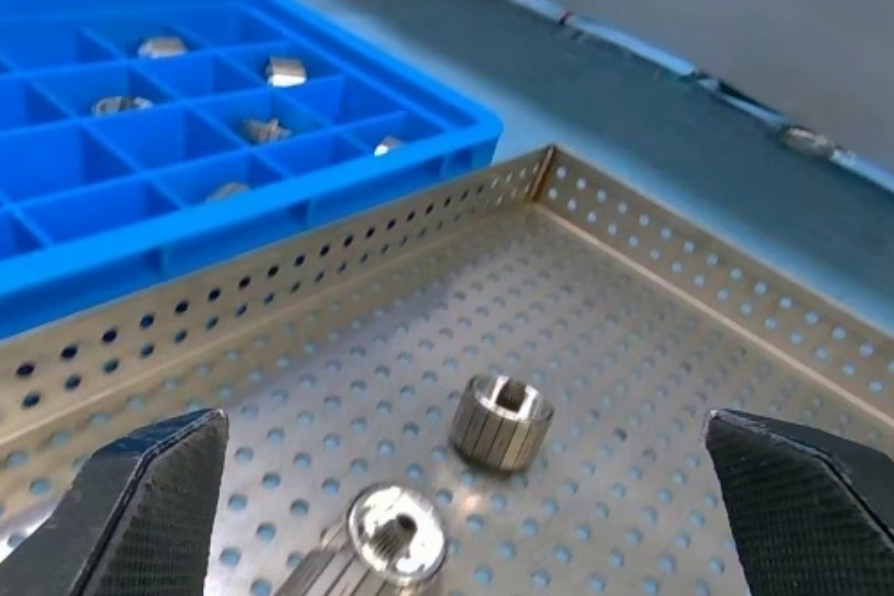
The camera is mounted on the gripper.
Could a parallel gripper set to 53 millimeters close around the metal roller at (500, 422)? Yes or no?
yes
